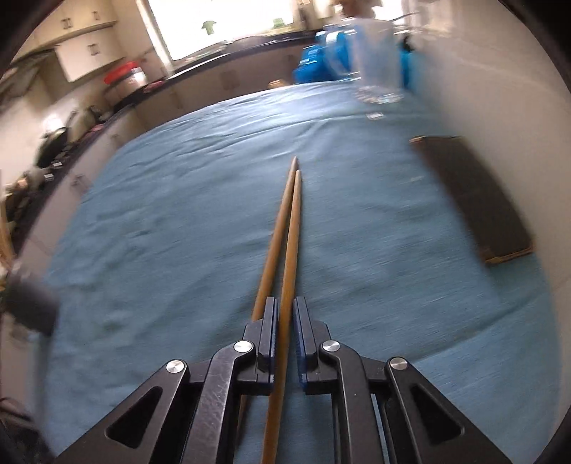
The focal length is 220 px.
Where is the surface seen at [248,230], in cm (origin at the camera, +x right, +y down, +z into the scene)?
(-2.8, -1.4, 18.3)

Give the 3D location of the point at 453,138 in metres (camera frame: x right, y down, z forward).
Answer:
(0.216, -0.136, 0.187)

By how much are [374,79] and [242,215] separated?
1.018 feet

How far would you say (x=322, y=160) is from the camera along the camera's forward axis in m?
0.215

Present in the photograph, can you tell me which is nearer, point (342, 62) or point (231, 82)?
point (342, 62)

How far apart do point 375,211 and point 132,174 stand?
15.75 inches

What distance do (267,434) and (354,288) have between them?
107 millimetres

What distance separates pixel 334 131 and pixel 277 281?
0.207 metres

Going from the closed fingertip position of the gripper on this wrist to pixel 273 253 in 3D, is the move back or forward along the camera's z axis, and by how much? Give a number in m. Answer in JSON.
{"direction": "forward", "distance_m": 0.032}

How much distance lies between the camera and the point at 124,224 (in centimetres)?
23.8

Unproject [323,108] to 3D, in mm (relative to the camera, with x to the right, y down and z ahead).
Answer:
(66, -219, 292)

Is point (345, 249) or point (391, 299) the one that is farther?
point (345, 249)

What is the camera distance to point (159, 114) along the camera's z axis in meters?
1.175

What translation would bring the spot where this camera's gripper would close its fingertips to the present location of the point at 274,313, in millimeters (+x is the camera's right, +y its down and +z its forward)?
(-5, -4, -25)

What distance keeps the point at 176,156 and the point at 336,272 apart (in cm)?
30.5

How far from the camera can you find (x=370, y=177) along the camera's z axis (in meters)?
0.189

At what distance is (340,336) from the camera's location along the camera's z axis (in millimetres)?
122

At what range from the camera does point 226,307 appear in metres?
0.148

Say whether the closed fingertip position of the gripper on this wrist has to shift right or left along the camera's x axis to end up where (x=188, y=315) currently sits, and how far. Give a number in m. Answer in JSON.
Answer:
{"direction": "left", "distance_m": 0.072}

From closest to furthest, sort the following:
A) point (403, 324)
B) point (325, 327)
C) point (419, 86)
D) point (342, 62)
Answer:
point (325, 327) → point (403, 324) → point (419, 86) → point (342, 62)

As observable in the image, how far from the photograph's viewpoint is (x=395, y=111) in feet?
0.846

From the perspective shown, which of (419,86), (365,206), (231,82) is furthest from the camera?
(231,82)

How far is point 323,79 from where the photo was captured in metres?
0.495

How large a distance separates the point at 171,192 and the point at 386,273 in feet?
0.826

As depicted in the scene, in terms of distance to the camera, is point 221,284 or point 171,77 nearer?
point 221,284

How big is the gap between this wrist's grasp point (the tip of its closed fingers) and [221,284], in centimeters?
5.6

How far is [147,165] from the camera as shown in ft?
1.051
